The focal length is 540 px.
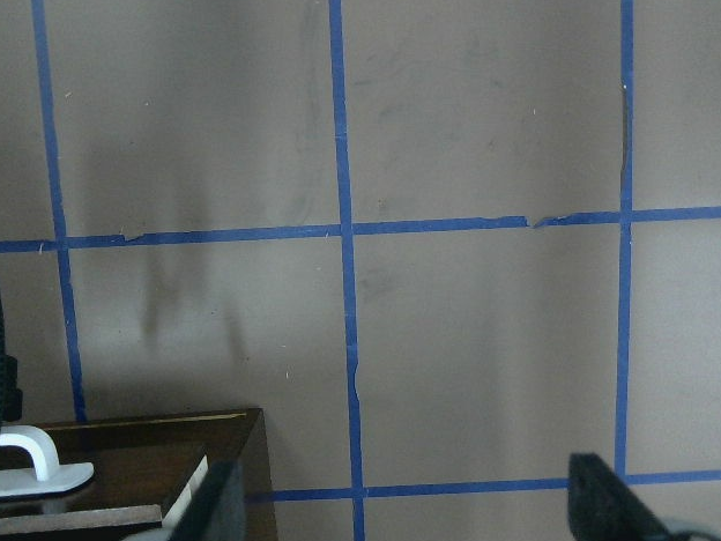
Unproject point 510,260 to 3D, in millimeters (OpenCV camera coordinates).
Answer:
(129, -8, 462)

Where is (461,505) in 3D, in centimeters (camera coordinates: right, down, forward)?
(9.3, 21.6, 49.0)

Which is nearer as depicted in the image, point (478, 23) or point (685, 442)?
point (478, 23)

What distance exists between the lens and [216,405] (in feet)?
1.57

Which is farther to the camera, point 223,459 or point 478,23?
point 478,23

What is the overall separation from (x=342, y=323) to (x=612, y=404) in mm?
253

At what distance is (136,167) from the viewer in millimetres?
452

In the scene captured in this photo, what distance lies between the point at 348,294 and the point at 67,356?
0.25 m

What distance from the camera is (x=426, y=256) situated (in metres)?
0.46

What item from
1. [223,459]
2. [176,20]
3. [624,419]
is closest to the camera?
[223,459]

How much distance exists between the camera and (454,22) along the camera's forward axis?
43.7 centimetres

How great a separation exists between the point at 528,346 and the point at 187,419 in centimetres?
30.5

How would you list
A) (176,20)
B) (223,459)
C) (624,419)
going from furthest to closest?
(624,419), (176,20), (223,459)

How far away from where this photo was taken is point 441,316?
46.8cm

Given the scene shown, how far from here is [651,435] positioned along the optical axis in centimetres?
48.2

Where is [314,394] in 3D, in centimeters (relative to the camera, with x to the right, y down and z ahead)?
(-4.1, 11.1, 47.7)

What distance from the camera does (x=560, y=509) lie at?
491 mm

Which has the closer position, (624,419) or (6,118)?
(6,118)

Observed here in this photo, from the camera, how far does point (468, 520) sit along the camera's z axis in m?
0.49

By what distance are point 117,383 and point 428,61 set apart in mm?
385

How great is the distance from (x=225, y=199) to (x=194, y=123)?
6.7 cm

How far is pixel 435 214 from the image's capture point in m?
0.46

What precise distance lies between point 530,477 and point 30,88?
0.55 m
